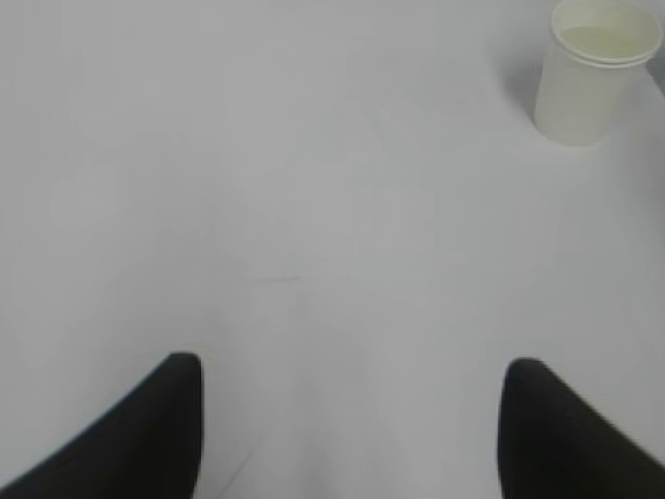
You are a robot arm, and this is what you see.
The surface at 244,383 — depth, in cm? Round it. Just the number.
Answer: 37
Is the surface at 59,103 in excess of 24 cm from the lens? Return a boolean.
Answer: True
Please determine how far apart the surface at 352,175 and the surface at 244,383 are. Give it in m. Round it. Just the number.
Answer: 0.16
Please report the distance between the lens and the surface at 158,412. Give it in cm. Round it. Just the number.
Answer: 10
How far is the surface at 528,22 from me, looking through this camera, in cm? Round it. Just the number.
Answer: 56
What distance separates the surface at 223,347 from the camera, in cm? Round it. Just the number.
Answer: 39
